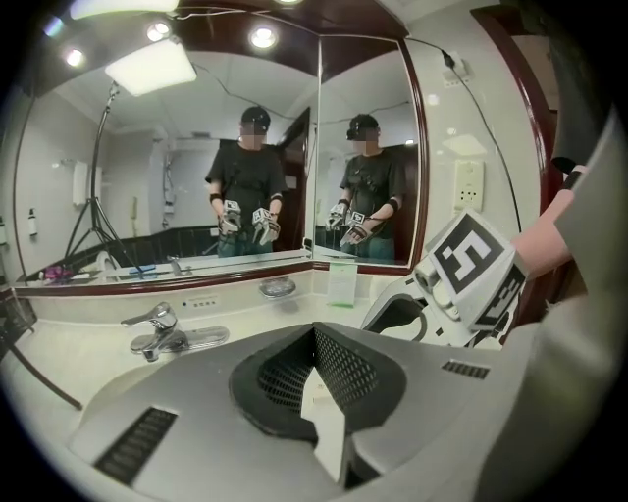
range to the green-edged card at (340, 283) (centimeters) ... 47.5
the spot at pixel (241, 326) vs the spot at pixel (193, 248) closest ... spot at pixel (241, 326)
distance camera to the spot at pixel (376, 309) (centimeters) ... 18.7
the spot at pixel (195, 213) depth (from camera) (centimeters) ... 189.5
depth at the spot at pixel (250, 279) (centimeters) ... 41.7
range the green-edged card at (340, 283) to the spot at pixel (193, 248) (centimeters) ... 252.3
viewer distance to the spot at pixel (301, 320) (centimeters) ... 40.9
